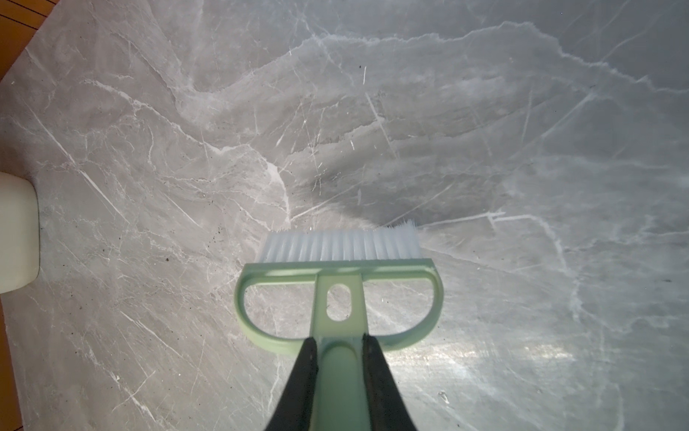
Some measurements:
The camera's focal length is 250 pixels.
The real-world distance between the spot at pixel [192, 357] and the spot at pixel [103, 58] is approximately 36 cm.
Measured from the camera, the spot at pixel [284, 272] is 12 cm away.
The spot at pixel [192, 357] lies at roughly 28 cm from the camera.
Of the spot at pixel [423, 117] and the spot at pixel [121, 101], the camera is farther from the spot at pixel [121, 101].
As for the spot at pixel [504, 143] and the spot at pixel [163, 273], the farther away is the spot at pixel [163, 273].
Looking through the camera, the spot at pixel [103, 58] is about 31 cm away.
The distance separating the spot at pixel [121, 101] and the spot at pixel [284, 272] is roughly 34 cm.
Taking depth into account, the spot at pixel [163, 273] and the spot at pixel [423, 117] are 31 cm apart.
